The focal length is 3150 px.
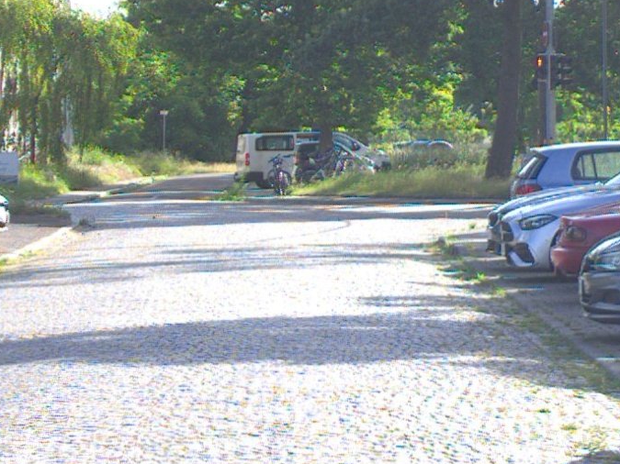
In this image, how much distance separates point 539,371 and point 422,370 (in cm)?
83

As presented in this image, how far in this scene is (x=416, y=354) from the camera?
73.7 feet

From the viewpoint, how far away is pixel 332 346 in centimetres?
2315

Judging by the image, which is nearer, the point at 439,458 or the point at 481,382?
the point at 439,458

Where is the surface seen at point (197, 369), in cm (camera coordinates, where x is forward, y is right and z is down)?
(2080, -74, 90)

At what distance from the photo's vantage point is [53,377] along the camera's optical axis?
20230 millimetres

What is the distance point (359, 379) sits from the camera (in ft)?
66.0

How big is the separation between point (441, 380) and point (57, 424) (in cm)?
398

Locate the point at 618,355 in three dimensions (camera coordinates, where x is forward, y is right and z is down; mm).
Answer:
(23014, 2255, 900)

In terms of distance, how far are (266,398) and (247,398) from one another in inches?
7.9

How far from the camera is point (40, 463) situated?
49.0ft

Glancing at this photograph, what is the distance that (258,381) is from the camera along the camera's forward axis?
1945 cm

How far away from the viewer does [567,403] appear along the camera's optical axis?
18.7m

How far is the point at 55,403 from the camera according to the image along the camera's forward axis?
18.2m

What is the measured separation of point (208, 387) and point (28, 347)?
4289 mm

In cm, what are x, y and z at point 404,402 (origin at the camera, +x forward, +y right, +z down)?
(1825, 55, 98)

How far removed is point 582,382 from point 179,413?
3.96 metres

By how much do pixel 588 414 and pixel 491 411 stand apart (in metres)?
0.59

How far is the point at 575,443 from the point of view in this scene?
650 inches
